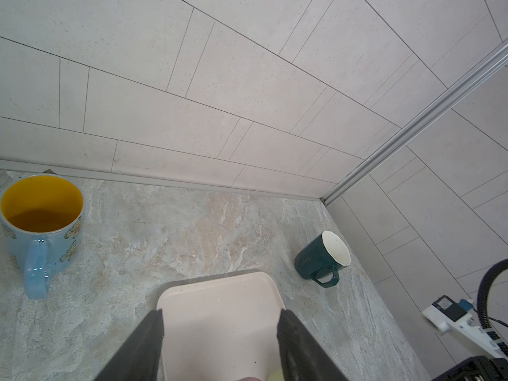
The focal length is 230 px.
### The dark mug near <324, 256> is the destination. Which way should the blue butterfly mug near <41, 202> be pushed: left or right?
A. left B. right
B

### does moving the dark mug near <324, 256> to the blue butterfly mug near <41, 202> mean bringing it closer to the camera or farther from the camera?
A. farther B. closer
B

